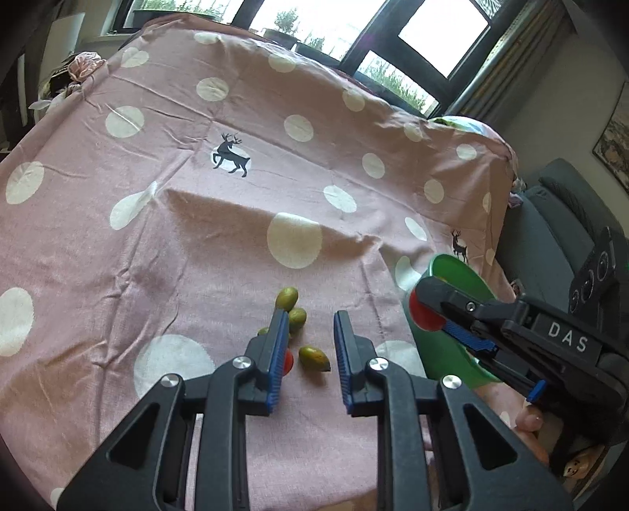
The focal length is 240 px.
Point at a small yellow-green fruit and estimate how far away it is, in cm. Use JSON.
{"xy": [313, 359], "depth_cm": 19.1}
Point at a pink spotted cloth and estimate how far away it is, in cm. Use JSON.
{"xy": [145, 261], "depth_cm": 16.1}
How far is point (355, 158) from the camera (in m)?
0.516
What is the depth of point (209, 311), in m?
0.190
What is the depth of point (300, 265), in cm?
26.9
